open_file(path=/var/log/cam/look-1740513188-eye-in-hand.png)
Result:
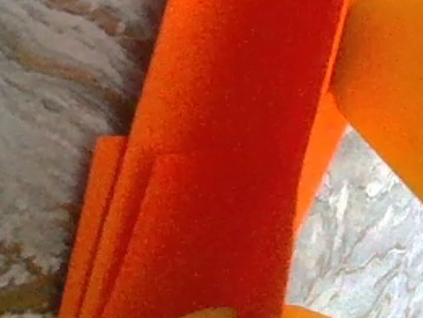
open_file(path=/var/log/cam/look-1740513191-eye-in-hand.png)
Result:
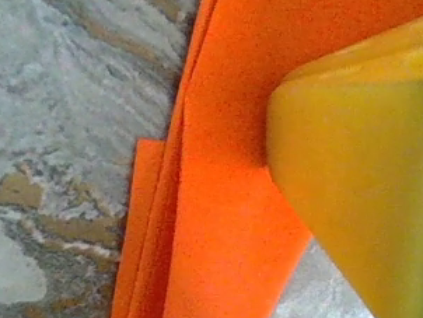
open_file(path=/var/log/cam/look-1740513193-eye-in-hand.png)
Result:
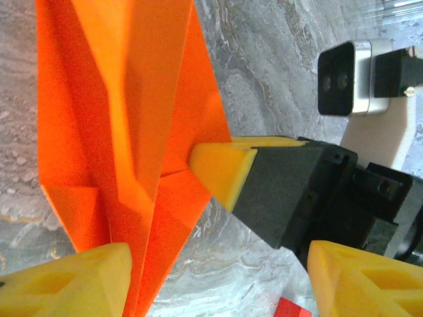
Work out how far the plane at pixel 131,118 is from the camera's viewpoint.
approx. 11.2 centimetres
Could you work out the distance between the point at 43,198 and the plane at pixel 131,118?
approx. 5.7 centimetres
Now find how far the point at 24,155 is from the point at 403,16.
approx. 81.3 centimetres
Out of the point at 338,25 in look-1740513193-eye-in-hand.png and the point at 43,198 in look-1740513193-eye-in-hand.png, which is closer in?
the point at 43,198 in look-1740513193-eye-in-hand.png
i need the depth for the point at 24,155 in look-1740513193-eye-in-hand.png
approx. 11.1 centimetres
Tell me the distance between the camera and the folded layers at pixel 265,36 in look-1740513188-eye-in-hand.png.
approx. 8.2 centimetres
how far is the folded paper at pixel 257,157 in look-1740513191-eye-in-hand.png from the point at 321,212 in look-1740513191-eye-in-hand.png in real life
approx. 1.7 centimetres
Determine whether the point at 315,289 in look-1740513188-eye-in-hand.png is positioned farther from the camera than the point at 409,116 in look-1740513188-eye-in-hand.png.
yes
